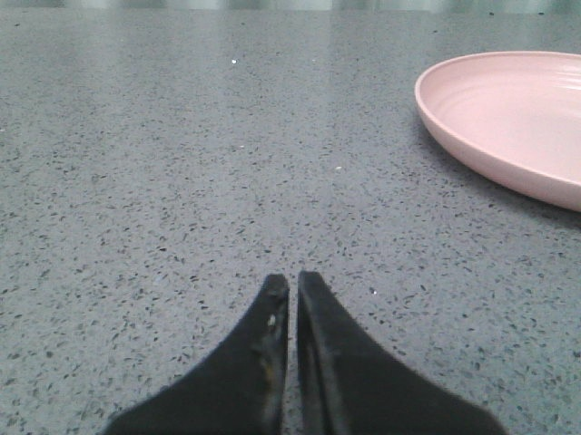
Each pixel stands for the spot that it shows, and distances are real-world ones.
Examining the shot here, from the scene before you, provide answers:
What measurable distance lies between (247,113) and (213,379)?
10.68 inches

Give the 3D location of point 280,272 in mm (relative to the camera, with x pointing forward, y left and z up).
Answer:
(188, 4, -31)

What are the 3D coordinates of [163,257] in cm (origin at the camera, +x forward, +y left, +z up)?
(19.5, 5.5, -2.5)

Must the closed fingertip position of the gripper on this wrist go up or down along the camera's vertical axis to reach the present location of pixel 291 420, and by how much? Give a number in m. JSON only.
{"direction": "down", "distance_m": 0.035}

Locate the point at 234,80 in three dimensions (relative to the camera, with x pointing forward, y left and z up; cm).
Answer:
(37.9, 4.8, 10.1)

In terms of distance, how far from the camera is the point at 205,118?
0.315 metres

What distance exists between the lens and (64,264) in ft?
0.627

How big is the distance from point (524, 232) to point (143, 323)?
17.2 cm

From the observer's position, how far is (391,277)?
186mm

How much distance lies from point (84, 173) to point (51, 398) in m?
0.140

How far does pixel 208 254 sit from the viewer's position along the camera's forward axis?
0.646ft

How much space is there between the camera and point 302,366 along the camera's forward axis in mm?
99

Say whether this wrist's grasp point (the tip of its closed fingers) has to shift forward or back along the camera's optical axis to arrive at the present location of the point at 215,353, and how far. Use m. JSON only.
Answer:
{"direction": "back", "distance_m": 0.041}

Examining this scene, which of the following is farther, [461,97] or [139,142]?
[461,97]

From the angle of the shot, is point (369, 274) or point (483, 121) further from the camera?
point (483, 121)

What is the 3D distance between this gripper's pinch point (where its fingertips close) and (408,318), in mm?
70

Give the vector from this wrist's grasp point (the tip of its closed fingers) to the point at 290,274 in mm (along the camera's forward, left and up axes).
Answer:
(71, 0, 2)

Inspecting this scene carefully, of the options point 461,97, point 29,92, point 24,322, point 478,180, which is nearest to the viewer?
point 24,322

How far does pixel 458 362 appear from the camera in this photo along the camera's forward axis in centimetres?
15.3

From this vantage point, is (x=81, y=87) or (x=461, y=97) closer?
(x=461, y=97)

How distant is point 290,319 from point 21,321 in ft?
0.389

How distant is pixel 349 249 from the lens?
20.0cm

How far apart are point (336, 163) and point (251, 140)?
2.36 inches

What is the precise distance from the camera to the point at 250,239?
0.205 metres

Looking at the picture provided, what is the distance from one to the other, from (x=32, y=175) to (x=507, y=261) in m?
0.246

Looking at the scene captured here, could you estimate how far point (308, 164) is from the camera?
0.861ft

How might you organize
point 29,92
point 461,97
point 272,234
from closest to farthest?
point 272,234
point 461,97
point 29,92
